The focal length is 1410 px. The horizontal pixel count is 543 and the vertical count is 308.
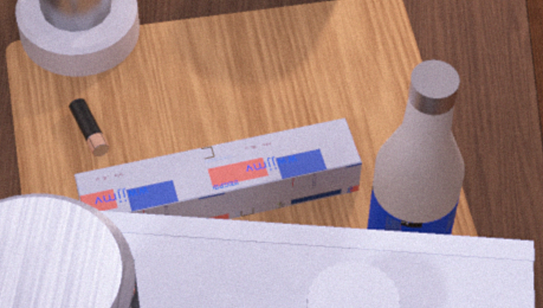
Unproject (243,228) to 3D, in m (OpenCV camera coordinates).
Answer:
(-0.012, 0.032, 0.606)

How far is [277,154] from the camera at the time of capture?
106.6 centimetres

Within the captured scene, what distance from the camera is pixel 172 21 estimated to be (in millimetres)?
1192

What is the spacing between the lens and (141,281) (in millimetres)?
591

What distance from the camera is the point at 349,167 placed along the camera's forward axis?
106.4 cm

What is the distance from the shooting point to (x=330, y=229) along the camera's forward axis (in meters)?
0.606

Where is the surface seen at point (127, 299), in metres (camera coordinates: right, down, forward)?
(-0.046, 0.046, 0.449)

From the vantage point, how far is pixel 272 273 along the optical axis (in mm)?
594

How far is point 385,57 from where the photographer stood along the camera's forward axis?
46.19 inches

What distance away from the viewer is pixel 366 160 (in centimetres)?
111.2

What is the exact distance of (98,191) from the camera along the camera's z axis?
1.044 meters
